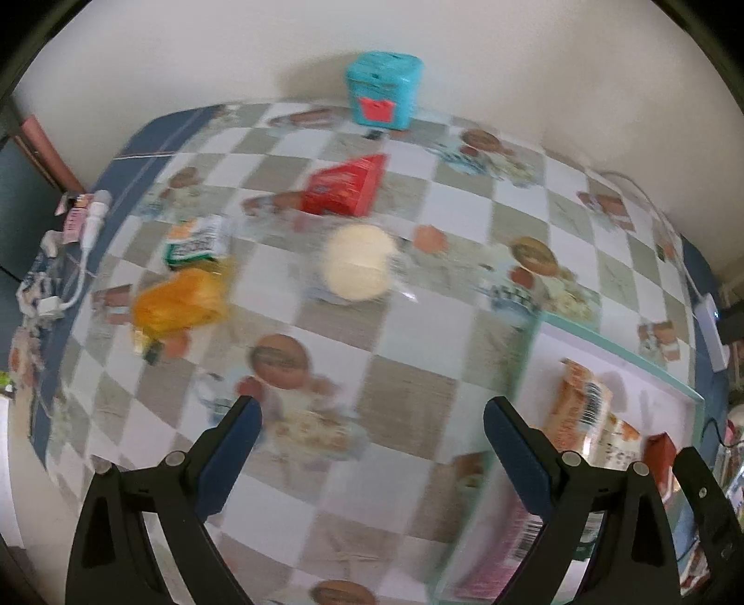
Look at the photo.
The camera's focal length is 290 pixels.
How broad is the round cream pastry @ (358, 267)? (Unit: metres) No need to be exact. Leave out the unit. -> 0.05
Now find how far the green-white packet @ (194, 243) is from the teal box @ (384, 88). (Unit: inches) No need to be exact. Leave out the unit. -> 10
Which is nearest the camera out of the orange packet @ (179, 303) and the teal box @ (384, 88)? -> orange packet
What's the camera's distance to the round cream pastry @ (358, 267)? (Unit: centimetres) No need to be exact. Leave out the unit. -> 19
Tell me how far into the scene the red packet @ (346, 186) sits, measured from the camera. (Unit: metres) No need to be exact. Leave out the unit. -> 0.20
